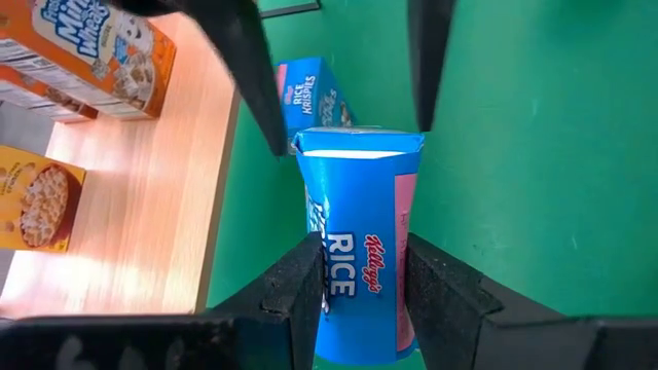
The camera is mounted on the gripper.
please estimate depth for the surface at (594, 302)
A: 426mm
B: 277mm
B
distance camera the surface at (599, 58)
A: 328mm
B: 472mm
A
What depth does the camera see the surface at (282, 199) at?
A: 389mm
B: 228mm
A
